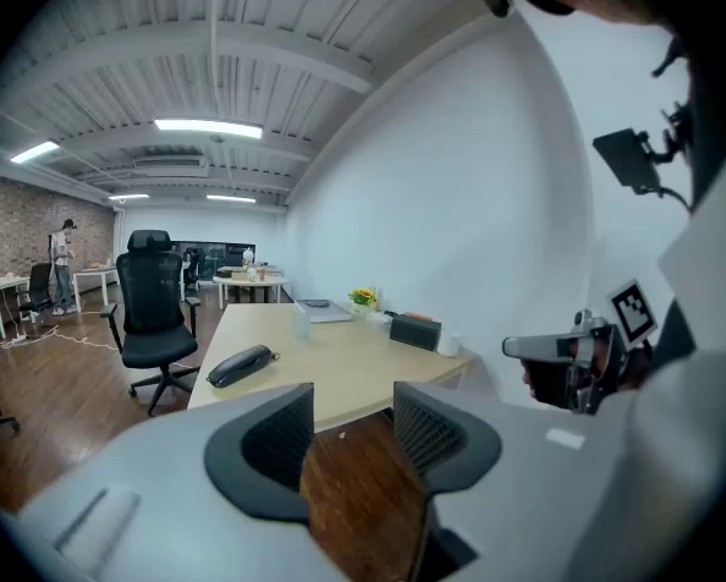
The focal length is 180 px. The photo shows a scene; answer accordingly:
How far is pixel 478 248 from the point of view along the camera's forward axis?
2.437 feet

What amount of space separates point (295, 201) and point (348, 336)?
4086 millimetres

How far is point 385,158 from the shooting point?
1.283 meters

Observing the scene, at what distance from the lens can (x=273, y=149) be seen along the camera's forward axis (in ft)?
7.319

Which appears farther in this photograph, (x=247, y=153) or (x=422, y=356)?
(x=247, y=153)

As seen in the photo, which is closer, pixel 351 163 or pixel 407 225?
pixel 407 225

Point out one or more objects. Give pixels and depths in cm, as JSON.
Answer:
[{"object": "telephone", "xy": [240, 363], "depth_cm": 39.5}]

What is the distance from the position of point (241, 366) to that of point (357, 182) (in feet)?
5.764

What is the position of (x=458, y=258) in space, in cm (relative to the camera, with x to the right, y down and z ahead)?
(46.0, -15.7, 82.9)

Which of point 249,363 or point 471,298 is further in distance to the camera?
point 471,298

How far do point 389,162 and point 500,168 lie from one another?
0.874 meters

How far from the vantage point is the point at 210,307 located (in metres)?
2.827

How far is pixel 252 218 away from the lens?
4.500 metres

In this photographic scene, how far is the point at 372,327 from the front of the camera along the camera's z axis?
37.62 inches

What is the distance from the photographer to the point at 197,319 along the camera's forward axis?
7.278 feet

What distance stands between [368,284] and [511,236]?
1.027m

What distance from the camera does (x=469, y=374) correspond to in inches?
29.37

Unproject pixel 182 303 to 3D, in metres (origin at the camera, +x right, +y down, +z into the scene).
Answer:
(-3.528, 0.223, 2.701)
